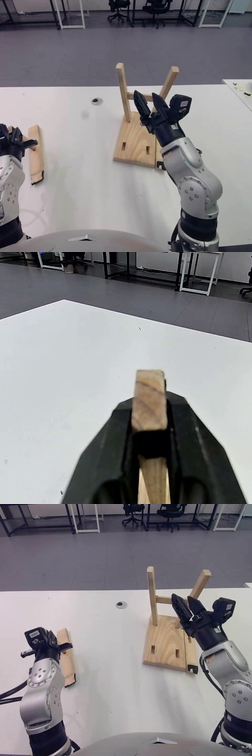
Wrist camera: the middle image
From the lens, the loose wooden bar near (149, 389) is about eight centimetres away.
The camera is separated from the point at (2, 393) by twenty-six centimetres.
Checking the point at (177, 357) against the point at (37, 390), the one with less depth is the point at (37, 390).
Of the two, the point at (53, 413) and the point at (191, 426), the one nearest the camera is the point at (191, 426).
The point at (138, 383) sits eight centimetres from the camera.
